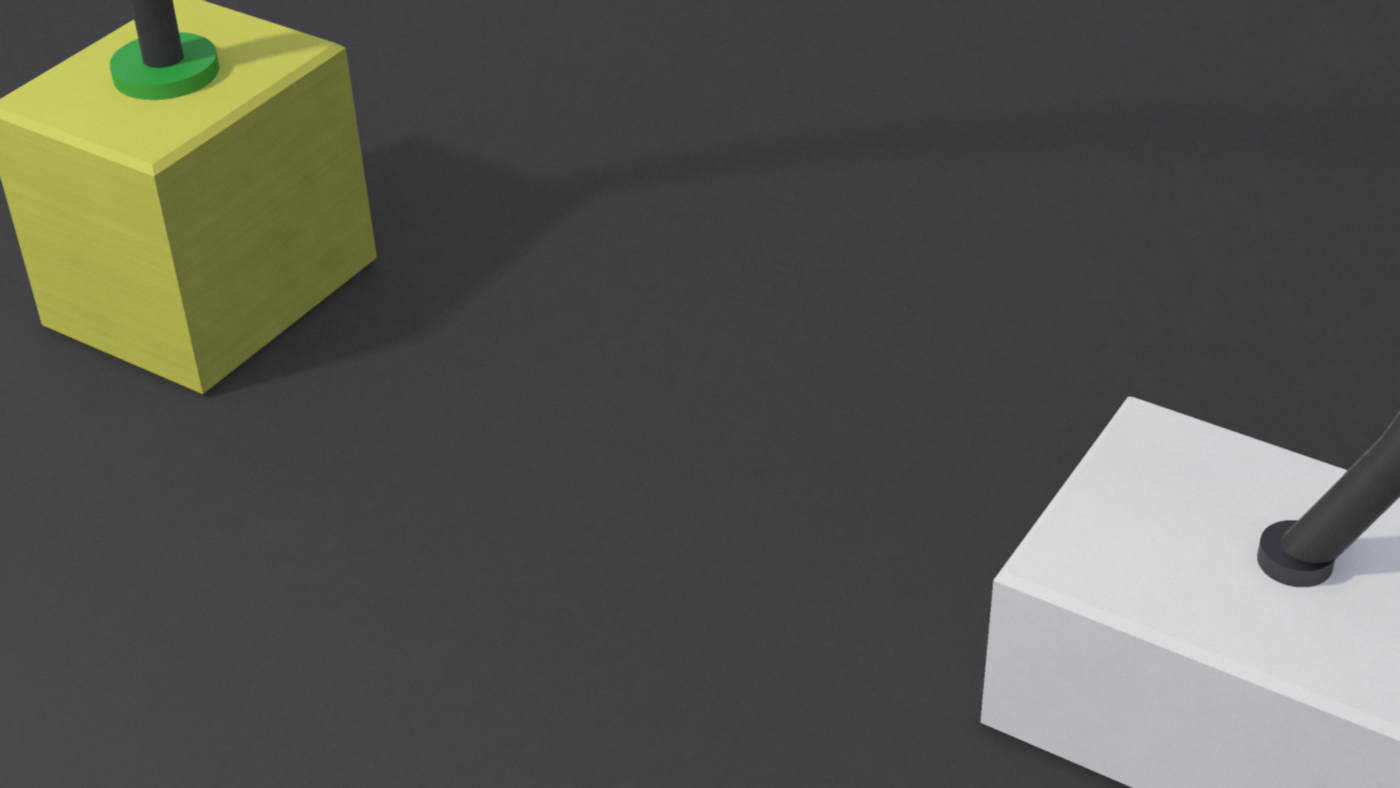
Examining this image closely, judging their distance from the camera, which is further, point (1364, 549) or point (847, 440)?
point (847, 440)

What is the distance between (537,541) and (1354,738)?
216mm

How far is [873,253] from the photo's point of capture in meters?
0.64

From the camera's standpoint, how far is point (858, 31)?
0.75 meters

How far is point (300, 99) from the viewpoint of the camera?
23.15 inches

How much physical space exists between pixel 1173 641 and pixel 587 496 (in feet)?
0.58

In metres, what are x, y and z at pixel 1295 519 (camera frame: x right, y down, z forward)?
(0.136, 0.029, 0.470)

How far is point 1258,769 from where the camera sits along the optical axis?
1.467 feet

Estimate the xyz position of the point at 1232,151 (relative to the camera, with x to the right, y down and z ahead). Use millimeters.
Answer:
(177, -81, 684)

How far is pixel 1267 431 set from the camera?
22.53 inches

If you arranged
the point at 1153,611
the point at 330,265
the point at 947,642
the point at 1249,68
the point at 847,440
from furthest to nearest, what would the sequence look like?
the point at 1249,68 > the point at 330,265 > the point at 847,440 > the point at 947,642 > the point at 1153,611

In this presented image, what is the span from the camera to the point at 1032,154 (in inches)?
26.99

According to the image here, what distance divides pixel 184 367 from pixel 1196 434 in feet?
0.93

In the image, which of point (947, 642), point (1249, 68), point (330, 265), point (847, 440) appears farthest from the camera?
point (1249, 68)

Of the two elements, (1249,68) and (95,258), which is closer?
(95,258)

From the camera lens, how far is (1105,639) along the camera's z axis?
451 mm

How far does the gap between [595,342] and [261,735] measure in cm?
16.9

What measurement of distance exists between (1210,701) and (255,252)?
0.30m

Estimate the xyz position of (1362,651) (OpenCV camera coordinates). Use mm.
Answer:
(141, 55, 437)

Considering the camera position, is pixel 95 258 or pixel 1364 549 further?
pixel 95 258

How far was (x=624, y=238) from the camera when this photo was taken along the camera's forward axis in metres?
0.65

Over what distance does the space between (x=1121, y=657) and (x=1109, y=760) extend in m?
0.03

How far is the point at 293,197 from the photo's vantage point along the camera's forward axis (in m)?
0.60
